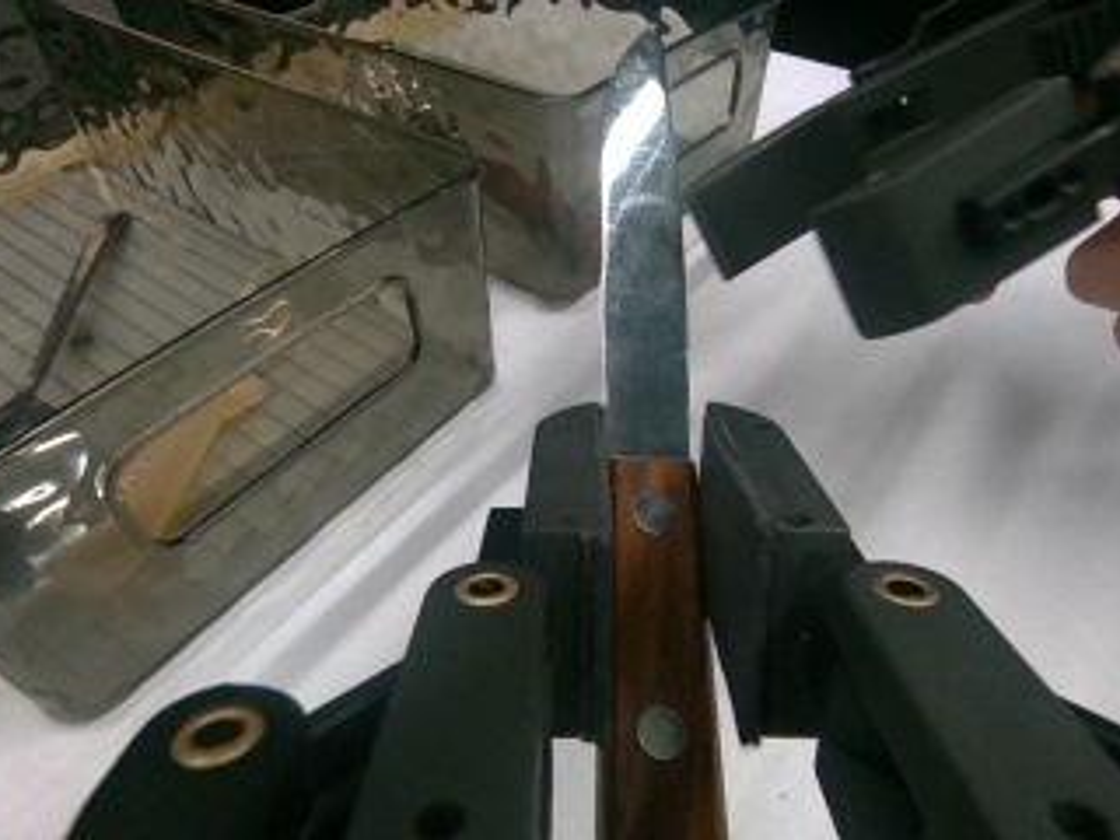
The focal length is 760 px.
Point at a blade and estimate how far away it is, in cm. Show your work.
Position in the image: (642, 299)
Edge pixels: (604, 245), (681, 242)
Apparent size = √((681 − 604)² + (245 − 242)²) = 77 px
Real size ≈ 1.2 cm
Depth = focal length × real size / apparent size = 760 × 1.2 / 77 = 11.8 cm
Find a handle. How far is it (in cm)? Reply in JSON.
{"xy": [659, 761], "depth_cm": 8.3}
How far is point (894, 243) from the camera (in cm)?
10.8
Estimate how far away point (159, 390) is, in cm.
14.7
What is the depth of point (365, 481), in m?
0.214
